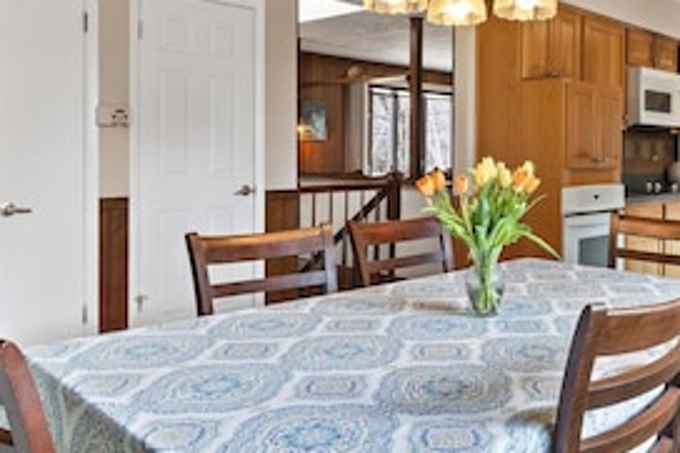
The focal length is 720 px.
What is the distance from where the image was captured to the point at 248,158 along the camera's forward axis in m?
4.43

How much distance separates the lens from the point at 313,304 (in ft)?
6.72

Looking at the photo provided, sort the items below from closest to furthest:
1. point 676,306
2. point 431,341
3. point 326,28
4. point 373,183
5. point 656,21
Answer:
point 676,306 → point 431,341 → point 656,21 → point 373,183 → point 326,28

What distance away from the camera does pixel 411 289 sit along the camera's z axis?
7.22 feet

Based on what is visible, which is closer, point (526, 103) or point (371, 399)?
point (371, 399)

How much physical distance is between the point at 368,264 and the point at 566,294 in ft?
2.01

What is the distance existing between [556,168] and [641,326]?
124 inches

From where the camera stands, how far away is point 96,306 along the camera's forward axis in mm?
4004

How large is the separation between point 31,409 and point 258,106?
3577 millimetres

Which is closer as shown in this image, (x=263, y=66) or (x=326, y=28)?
(x=263, y=66)

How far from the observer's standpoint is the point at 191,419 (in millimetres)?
1215

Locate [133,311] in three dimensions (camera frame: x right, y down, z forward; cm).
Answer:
(-107, 43, 416)

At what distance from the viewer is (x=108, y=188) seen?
398cm

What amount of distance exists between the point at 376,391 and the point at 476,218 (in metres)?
0.68

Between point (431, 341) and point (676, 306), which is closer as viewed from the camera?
point (676, 306)

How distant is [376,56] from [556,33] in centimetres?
518

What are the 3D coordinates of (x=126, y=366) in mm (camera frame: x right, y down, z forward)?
(-398, 260, 1512)

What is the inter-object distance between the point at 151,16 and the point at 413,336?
2952 millimetres

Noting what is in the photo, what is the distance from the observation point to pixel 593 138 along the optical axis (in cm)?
426

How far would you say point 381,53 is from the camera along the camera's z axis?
358 inches

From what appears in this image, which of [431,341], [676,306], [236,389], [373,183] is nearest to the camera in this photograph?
[676,306]

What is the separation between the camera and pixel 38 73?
145 inches

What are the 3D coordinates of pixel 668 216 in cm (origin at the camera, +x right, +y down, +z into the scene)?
(235, -7, 488)
